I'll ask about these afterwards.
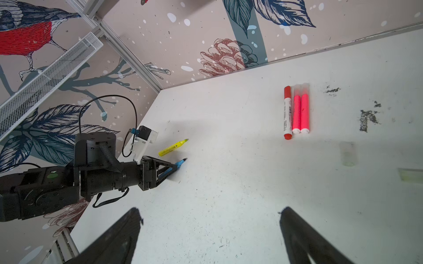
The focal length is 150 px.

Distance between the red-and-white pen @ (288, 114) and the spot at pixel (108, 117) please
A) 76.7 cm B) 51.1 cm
A) 76.7 cm
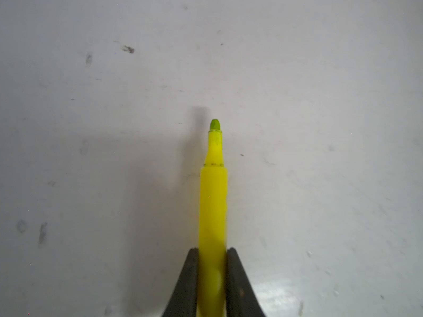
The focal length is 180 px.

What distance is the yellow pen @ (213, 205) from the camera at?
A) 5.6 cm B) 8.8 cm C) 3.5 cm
B) 8.8 cm
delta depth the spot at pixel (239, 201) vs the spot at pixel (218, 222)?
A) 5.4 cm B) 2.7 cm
B) 2.7 cm
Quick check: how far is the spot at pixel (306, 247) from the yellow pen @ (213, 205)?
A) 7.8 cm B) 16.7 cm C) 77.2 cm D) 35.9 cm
A) 7.8 cm
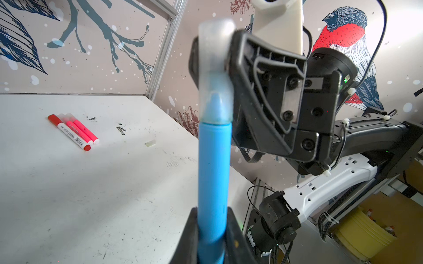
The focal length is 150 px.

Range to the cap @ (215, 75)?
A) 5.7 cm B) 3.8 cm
A) 5.7 cm
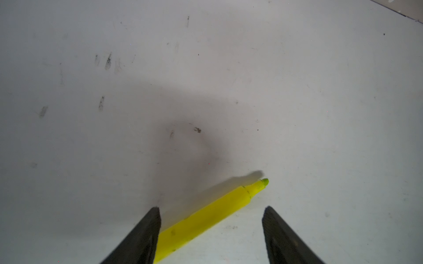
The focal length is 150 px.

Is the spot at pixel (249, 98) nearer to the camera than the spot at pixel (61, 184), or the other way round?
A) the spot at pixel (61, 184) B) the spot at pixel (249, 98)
A) the spot at pixel (61, 184)
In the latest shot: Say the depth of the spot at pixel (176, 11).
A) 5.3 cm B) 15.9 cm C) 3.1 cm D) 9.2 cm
B) 15.9 cm
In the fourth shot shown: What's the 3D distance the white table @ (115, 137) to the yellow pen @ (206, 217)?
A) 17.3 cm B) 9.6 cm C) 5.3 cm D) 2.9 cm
B) 9.6 cm
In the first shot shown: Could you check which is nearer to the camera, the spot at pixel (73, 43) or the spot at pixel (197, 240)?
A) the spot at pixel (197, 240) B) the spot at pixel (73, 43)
A) the spot at pixel (197, 240)
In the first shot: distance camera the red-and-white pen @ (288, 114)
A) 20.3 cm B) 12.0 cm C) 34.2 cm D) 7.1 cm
C) 34.2 cm
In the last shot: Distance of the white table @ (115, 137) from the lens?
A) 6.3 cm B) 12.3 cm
B) 12.3 cm
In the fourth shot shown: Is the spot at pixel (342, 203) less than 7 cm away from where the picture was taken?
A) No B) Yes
A) No
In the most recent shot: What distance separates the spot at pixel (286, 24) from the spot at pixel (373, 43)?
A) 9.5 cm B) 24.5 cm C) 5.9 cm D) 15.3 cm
D) 15.3 cm
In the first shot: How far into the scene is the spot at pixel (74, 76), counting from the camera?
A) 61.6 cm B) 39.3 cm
A) 61.6 cm
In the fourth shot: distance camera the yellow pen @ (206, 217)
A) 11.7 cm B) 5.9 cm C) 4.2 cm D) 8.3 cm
A) 11.7 cm
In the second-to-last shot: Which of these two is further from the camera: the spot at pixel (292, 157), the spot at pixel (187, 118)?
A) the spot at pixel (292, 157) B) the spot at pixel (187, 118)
B) the spot at pixel (187, 118)
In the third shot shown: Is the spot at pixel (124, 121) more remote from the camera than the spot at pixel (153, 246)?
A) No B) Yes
B) Yes
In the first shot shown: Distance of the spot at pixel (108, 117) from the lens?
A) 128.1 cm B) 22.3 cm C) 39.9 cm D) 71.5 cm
D) 71.5 cm
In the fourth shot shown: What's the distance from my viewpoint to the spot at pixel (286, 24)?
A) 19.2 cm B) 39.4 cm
A) 19.2 cm
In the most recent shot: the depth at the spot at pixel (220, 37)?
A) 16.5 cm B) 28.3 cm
A) 16.5 cm
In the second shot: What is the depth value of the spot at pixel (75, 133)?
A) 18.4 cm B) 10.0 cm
B) 10.0 cm
